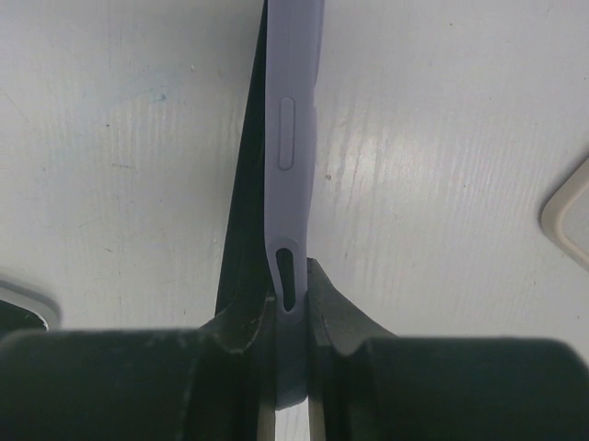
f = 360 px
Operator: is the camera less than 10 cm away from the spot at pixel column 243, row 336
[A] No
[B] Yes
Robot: B
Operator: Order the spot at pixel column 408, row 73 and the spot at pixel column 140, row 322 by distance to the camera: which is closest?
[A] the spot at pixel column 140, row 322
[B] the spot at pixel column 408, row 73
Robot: B
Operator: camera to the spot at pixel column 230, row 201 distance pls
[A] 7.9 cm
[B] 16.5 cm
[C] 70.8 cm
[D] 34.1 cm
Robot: B
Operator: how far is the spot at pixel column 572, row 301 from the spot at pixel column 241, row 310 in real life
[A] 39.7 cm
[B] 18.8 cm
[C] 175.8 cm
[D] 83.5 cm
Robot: B
